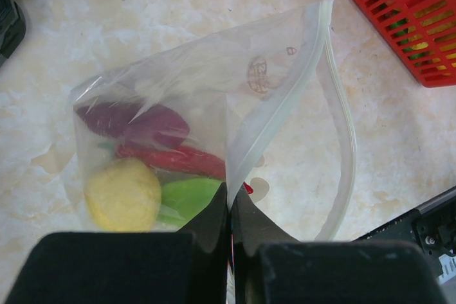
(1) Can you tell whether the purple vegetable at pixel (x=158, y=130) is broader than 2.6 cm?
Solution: yes
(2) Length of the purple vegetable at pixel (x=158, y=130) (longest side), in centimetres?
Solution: 11.8 cm
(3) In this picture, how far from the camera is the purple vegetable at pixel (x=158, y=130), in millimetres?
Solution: 320 mm
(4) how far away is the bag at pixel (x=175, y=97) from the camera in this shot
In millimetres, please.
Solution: 336 mm
